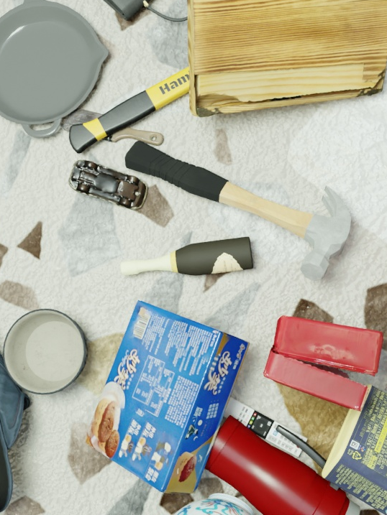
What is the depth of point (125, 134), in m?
0.967
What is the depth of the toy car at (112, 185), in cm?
95.3
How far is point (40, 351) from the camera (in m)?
0.890
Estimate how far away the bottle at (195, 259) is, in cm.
91.8
